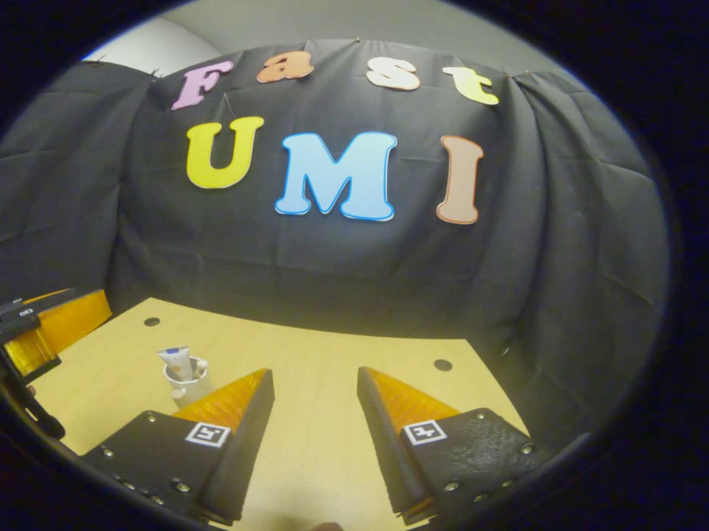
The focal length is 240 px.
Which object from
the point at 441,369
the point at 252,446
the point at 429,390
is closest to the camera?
the point at 252,446

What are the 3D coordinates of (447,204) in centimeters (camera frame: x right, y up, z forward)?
(26.7, 19.3, 61.5)

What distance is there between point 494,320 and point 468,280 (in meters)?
0.188

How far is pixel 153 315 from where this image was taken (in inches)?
20.28

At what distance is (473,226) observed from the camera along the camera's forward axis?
62.8 cm

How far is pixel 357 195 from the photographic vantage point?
641mm

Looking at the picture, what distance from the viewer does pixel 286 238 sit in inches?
26.92

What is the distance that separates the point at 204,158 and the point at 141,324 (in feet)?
2.200

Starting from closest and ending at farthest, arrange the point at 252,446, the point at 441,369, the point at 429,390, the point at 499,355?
the point at 252,446 → the point at 429,390 → the point at 441,369 → the point at 499,355

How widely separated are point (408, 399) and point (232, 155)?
2.814 feet

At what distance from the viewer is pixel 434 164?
603 millimetres

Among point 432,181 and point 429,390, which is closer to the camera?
point 429,390

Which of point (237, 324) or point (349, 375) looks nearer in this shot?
point (349, 375)

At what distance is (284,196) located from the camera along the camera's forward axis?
66.6cm

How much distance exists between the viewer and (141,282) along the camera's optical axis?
27.29 inches

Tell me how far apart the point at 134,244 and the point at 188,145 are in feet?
1.725

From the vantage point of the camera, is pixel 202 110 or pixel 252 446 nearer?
pixel 252 446

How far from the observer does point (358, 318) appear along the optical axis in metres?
0.712

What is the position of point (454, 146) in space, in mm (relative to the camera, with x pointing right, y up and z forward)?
(315, 400, 578)

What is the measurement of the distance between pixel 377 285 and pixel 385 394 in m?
0.581

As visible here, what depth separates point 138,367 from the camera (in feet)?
0.986

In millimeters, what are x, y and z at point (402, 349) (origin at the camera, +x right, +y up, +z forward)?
(134, -252, 587)

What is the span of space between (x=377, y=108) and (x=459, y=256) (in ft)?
1.885
